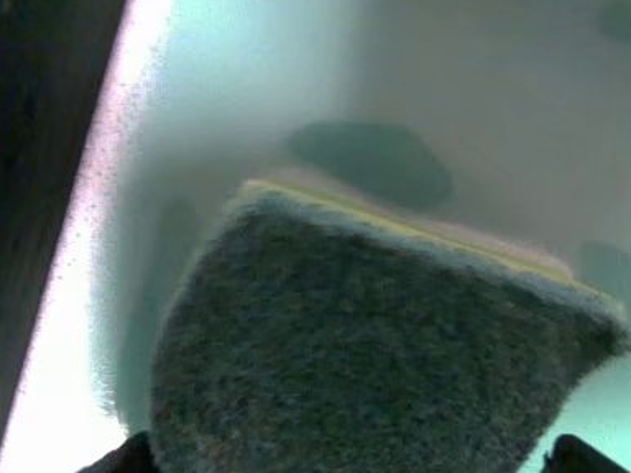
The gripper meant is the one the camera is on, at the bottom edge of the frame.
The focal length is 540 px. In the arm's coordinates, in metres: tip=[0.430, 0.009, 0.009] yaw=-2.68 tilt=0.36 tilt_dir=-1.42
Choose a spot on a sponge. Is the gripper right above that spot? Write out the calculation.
Sponge: at (380, 349)
Where the gripper would land: (352, 462)
Offset right in the image: about 0.003 m
Offset up in the image: about 0.022 m
Image right, in the arm's axes = (cos(yaw), sin(yaw)) = (cos(-2.68), sin(-2.68)) = (-0.895, -0.445)
Image up, in the arm's axes = (-sin(yaw), cos(yaw)) = (0.445, -0.895)
Move = offset right * image right + offset up * image up = 0.003 * (-0.895, -0.445) + 0.022 * (0.445, -0.895) = (0.007, -0.021) m
New position = tip + move = (0.430, 0.009) + (0.007, -0.021) = (0.437, -0.012) m
Length of the move = sqrt(0.007^2 + (-0.021)^2) = 0.022 m
Lined up (within 0.02 m)? 0.022 >= 0.02, so no
